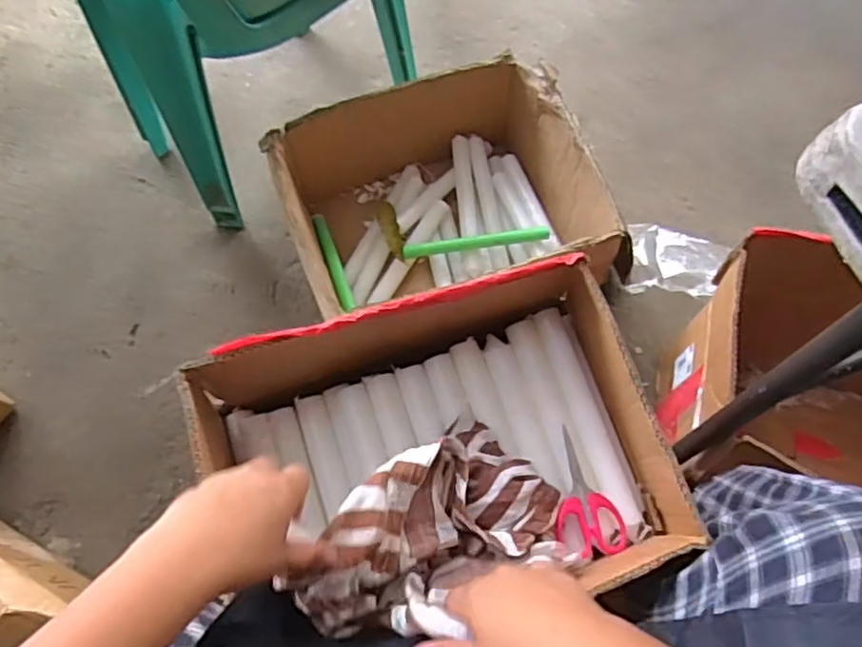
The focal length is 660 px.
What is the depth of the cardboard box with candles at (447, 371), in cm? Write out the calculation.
Edge pixels: (195, 471), (630, 354)
Physical size ~ 38.5 cm
Apparent size = sqrt((630 - 195)**2 + (471 - 354)**2) = 450 px
Depth = focal length * physical size / apparent size = 660 * 38.5 / 450 = 56.5 cm
